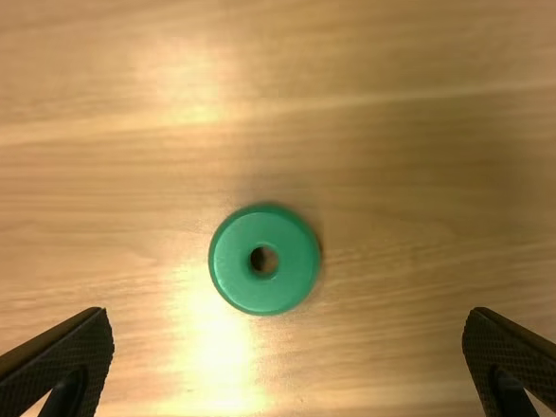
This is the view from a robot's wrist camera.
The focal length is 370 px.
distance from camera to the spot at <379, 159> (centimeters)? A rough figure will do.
~20 cm
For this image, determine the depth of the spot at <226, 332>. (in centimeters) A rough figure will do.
~21 cm
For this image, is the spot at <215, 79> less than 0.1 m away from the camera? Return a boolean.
false
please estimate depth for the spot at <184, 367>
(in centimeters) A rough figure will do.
~21 cm
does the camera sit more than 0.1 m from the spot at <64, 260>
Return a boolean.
true
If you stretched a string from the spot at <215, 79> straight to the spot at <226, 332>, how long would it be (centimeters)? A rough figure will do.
~14 cm
